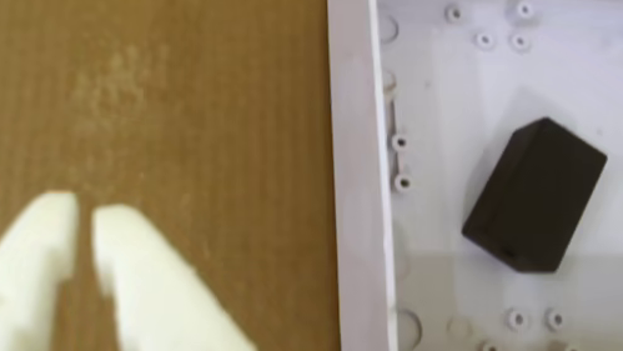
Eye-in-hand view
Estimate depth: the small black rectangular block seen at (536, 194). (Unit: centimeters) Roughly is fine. approximately 25 centimeters
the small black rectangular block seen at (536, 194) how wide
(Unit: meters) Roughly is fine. approximately 0.02 meters
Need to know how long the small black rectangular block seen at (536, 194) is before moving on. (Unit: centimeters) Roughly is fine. approximately 3 centimeters
